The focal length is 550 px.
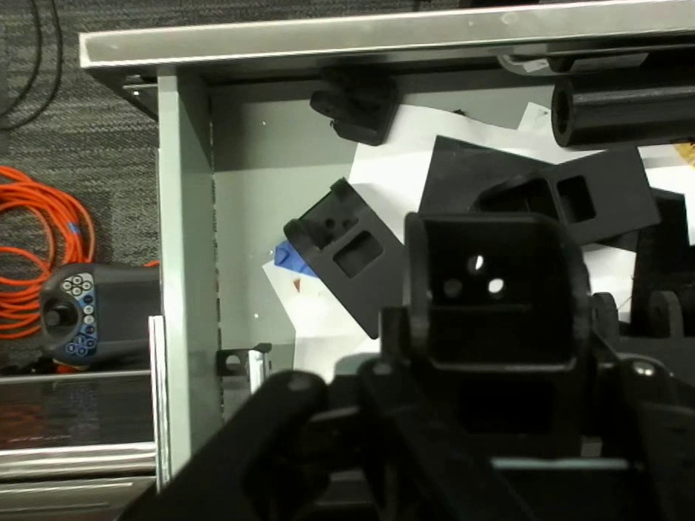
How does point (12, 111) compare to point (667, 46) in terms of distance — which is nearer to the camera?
point (667, 46)

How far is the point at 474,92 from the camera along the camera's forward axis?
1.076 feet

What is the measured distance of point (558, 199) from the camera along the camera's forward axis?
0.909ft

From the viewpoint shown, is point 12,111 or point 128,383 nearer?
point 128,383

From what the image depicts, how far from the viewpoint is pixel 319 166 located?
1.092 ft

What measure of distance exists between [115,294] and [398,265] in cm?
83.1

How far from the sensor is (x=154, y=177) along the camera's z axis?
1.076m

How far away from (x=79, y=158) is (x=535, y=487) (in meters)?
1.162

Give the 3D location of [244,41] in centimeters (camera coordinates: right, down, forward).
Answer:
(-4.9, -10.6, 26.7)

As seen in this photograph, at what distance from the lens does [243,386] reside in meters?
0.325

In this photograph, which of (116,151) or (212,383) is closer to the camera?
(212,383)

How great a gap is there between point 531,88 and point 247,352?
23.1 cm

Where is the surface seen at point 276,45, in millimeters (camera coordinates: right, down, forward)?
(-34, -103, 266)

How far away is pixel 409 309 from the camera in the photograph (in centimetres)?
13.8

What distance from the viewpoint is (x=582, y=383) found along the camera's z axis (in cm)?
13.0

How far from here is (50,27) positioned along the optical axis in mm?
1104

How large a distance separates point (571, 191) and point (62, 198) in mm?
1026
